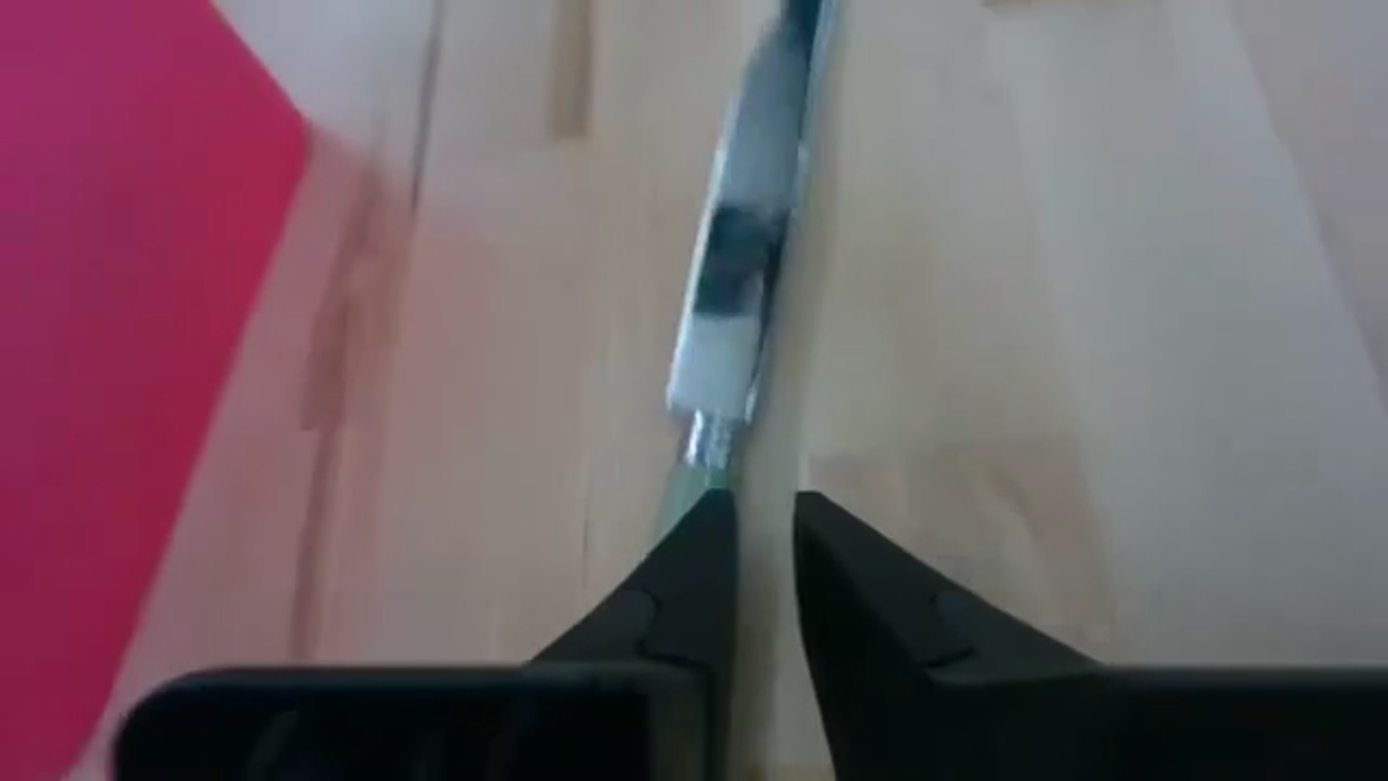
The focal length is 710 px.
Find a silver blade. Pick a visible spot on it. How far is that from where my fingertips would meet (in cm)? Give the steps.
Where the fingertips would meet: pixel (765, 520), depth ≈ 11.0 cm
Silver blade: pixel (760, 163), depth ≈ 14.4 cm
Forward = object depth - fingertip depth = 14.4 - 11.0 = 3.4 cm
Right of the fingertips ≈ 0.2 cm
Down from the fingertips ≈ -6.7 cm
Total distance = sqrt(forward^2 + right^2 + down^2) = sqrt(3.4^2 + 0.2^2 + (-6.7)^2) = 7.5 cm
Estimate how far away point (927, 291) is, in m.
0.129
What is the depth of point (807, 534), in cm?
9.2
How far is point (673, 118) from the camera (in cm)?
15.8
